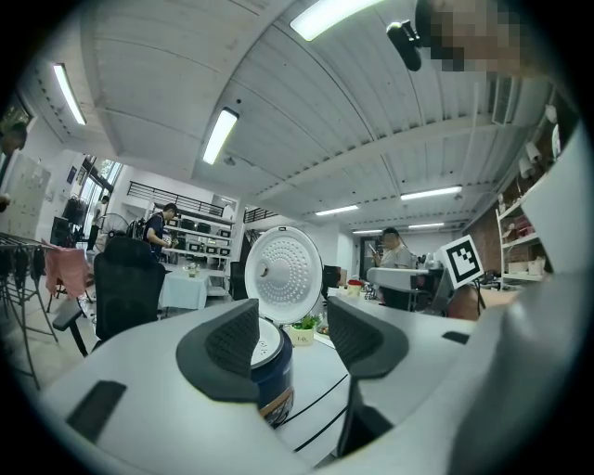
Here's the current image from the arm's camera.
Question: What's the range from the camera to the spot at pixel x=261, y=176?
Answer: approximately 292.0 cm

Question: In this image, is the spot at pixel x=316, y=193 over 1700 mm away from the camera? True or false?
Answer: true

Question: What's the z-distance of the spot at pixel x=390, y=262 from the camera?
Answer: approximately 142.2 cm

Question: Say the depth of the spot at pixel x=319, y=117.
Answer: approximately 142.4 cm

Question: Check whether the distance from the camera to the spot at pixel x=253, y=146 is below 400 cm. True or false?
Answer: true

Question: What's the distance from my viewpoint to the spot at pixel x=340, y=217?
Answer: approximately 492.7 cm

